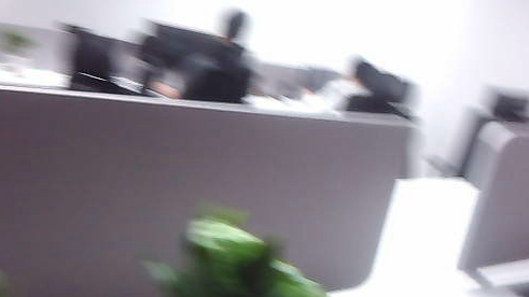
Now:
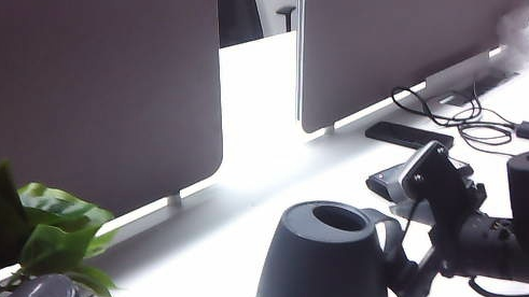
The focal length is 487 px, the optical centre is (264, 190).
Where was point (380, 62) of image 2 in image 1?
out of view
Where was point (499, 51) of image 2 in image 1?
out of view
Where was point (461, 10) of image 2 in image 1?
out of view
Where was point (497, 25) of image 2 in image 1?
out of view
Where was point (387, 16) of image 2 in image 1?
out of view
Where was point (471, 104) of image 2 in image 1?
out of view
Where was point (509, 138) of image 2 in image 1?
out of view
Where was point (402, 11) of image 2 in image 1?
out of view
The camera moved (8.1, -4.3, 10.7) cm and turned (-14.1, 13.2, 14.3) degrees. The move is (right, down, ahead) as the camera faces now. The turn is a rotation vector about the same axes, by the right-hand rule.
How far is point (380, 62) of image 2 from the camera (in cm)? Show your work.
Match in image 1: out of view, so can't triangulate
Estimated depth ≈ 104.0 cm
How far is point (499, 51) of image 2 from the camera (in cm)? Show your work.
Match in image 1: out of view, so can't triangulate
Estimated depth ≈ 150.8 cm
